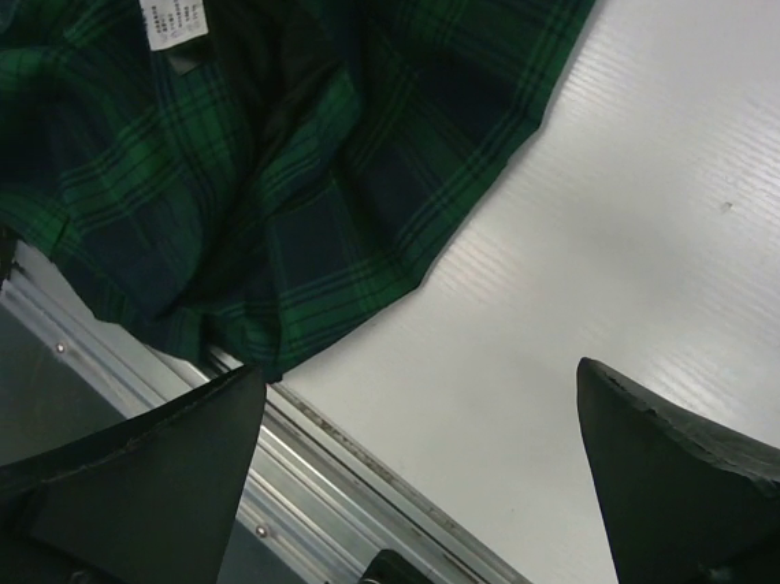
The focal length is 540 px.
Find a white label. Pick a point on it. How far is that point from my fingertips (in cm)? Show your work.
Where the fingertips would meet: pixel (419, 374), depth ≈ 14.9 cm
White label: pixel (175, 17), depth ≈ 27.5 cm
Forward = object depth − fingertip depth = 27.5 − 14.9 = 12.6 cm
Right of the fingertips ≈ -12.9 cm
Down from the fingertips ≈ -16.7 cm
Total distance = √(forward² + right² + down²) = √(12.6² + (-12.9)² + (-16.7)²) = 24.6 cm
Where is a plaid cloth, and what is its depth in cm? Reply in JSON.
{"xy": [126, 156], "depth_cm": 31.3}
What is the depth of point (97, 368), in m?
0.45
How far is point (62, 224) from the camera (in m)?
0.41
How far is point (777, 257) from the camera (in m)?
0.24
